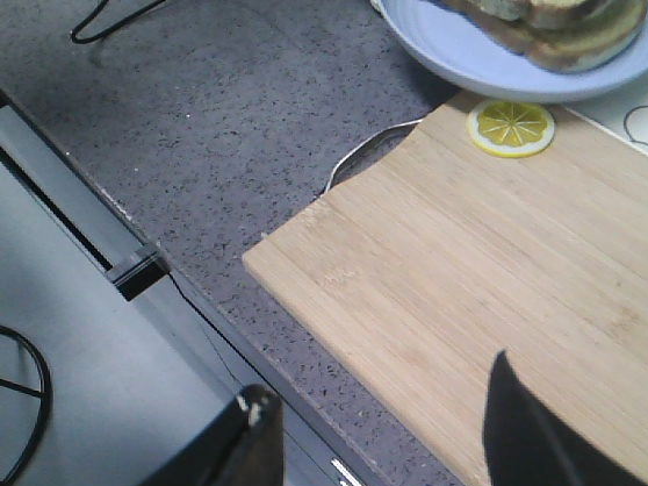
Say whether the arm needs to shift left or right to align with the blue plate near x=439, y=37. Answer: Right
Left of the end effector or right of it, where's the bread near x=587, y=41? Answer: Right
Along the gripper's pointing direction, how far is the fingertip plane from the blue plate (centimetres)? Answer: 37.6 centimeters
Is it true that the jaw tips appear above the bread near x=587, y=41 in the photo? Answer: No
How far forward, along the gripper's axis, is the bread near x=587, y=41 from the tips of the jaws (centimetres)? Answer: 33.2 centimeters
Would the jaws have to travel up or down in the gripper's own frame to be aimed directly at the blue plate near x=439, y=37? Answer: Up
